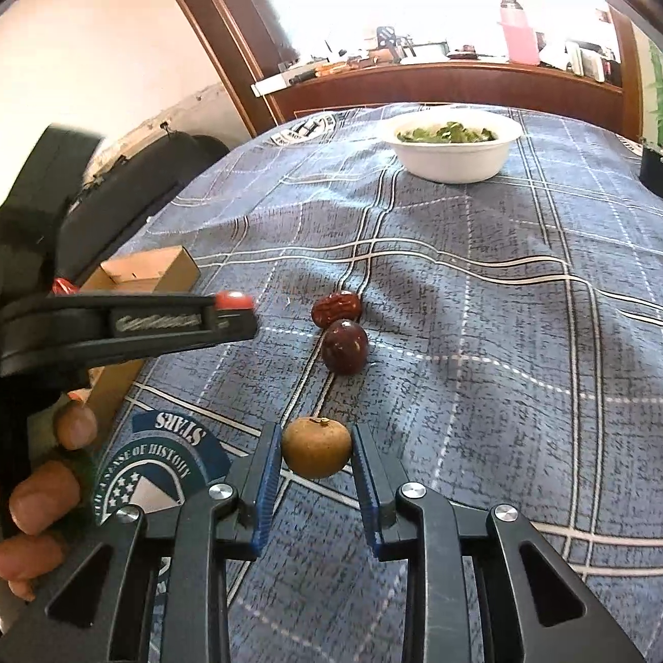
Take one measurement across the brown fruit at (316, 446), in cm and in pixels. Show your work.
Real size ≈ 2.3 cm
Opposite edges: (316, 417), (316, 478)
Size in the image = 478 - 417 = 61 px
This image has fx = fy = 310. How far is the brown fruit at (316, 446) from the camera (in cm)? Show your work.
Depth = focal length * real size / size in the image = 310 * 2.3 / 61 = 11.7 cm
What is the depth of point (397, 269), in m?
0.19
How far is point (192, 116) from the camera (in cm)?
115.2
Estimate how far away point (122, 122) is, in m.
0.96
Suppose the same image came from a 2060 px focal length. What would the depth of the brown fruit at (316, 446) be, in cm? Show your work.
Depth = focal length * real size / size in the image = 2060 * 2.3 / 61 = 77.7 cm
